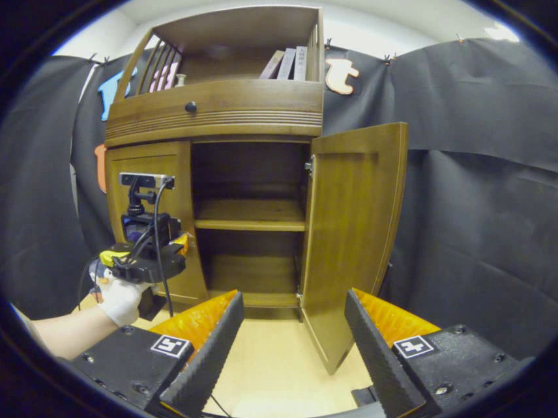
Question: Compare the depth of pixel x=214, y=262 and pixel x=405, y=181; which is closer to the camera? Use a full sentence.
Answer: Between pixel x=214, y=262 and pixel x=405, y=181, the one more in the foreground is pixel x=214, y=262.

Question: Compare the depth of pixel x=139, y=149 and pixel x=307, y=69; which is closer to the camera? Use a full sentence.
Answer: Between pixel x=139, y=149 and pixel x=307, y=69, the one more in the foreground is pixel x=139, y=149.

Question: Compare the depth of pixel x=416, y=295 and pixel x=247, y=358; which is closer to the camera? Use a full sentence.
Answer: Between pixel x=416, y=295 and pixel x=247, y=358, the one more in the foreground is pixel x=247, y=358.

Question: What's the distance from my viewpoint to pixel x=418, y=75 in centimeters? Round it. Use a full sentence.
Answer: From the lens, pixel x=418, y=75 is about 67cm away.

